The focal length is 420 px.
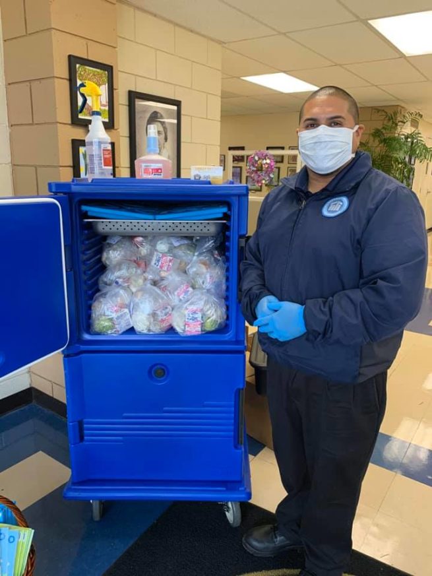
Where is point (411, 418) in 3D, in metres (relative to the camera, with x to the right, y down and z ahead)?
(1.09, 0.73, 2.36)

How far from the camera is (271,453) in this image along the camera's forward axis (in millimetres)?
2025

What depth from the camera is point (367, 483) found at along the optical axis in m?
1.85

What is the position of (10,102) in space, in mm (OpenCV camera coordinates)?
(-968, -875, 1994)

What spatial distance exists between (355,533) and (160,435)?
2.73 ft

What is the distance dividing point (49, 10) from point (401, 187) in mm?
1626

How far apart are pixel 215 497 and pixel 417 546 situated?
78 cm

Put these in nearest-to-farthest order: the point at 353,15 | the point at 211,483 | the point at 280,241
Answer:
the point at 280,241
the point at 211,483
the point at 353,15

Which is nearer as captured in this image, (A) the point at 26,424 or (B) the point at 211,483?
(B) the point at 211,483

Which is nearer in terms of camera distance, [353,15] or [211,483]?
[211,483]

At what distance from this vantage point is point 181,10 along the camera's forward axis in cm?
246

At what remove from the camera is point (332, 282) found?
1.12 meters

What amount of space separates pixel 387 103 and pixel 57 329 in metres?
5.94

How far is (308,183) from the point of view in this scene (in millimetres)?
1262

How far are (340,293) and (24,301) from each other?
0.79 m

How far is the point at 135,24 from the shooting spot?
243 cm

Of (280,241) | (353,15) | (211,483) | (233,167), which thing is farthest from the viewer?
(233,167)

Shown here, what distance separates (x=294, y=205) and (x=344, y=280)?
0.29 metres

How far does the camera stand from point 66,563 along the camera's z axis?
4.70 feet

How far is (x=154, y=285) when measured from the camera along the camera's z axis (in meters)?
1.45

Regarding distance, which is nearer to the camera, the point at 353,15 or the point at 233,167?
the point at 353,15

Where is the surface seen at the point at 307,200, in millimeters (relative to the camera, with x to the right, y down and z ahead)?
(260, -249, 1198)

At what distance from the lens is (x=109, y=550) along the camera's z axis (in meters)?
1.48
